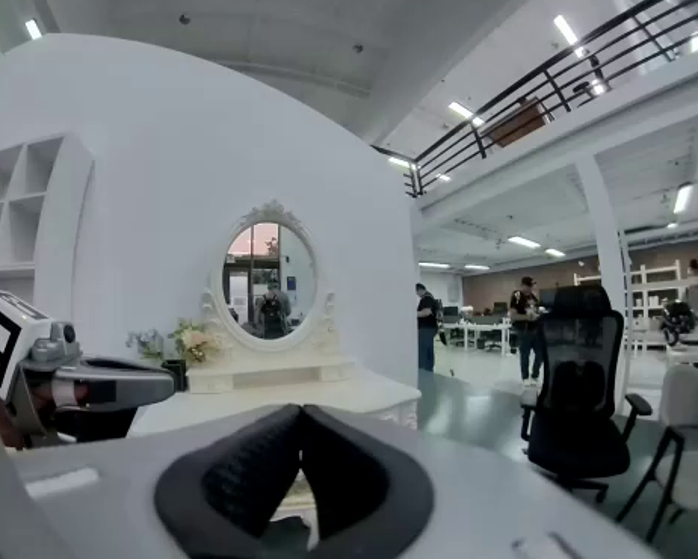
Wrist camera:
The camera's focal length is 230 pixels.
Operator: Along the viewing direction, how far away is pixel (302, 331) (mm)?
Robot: 1082 mm
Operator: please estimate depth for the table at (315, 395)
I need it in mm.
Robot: 830 mm
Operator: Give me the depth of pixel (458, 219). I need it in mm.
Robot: 4045 mm
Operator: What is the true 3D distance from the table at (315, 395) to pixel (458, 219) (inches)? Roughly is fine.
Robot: 163 in
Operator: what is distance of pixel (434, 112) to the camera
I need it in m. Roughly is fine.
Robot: 4.42 m
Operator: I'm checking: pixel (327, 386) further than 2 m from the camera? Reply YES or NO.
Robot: NO
